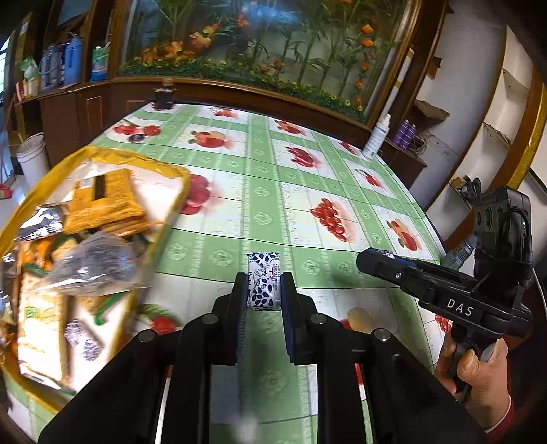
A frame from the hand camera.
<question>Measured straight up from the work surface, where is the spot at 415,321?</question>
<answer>Its height is 0.000 meters.</answer>
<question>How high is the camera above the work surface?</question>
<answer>The camera is at 0.185 meters.</answer>
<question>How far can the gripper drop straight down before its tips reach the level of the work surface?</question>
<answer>The drop is 0.072 meters.</answer>
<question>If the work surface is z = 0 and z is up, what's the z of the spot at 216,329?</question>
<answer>It's 0.099 meters up.</answer>
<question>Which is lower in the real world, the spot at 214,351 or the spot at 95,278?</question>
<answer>The spot at 95,278 is lower.</answer>
